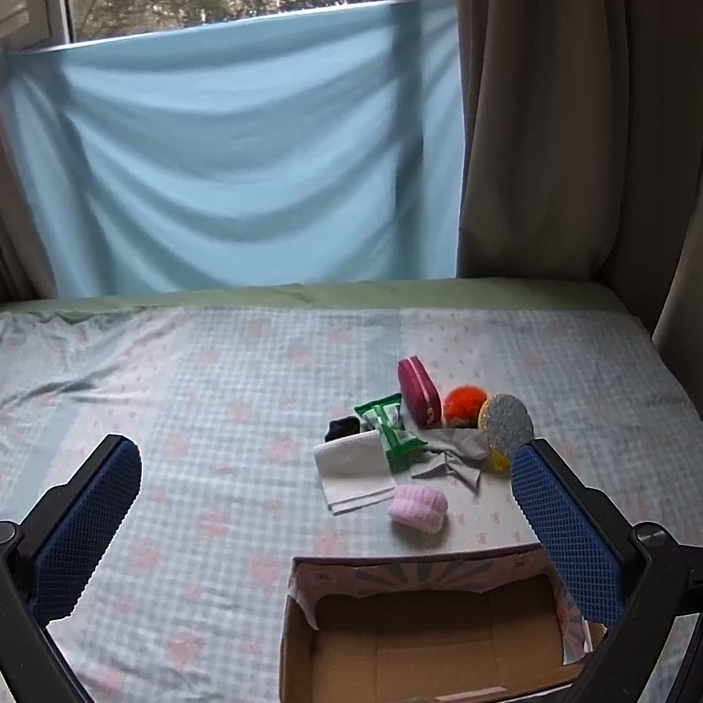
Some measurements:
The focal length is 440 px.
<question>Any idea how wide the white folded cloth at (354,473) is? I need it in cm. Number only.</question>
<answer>10.1</answer>
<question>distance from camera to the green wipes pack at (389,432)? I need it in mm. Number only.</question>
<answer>618</answer>
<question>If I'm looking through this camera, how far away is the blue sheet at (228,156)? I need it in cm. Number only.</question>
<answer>105.6</answer>
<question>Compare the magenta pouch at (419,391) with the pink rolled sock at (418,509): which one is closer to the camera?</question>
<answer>pink rolled sock</answer>
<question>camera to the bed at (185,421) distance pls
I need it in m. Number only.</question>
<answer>0.701</answer>
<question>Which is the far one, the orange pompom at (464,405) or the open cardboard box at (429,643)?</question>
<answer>orange pompom</answer>
